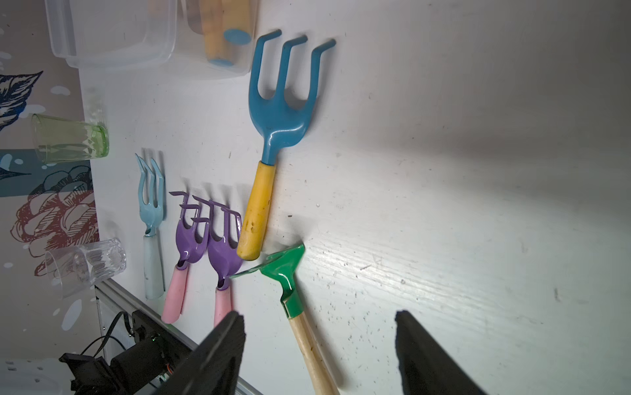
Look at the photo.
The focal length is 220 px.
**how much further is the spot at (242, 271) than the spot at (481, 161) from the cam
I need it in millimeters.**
129 mm

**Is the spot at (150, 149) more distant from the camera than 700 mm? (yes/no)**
no

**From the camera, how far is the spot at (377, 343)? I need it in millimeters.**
201 mm

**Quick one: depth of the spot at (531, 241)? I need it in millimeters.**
141 mm

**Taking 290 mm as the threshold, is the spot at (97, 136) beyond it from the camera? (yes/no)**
yes

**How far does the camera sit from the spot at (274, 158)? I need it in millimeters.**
214 mm

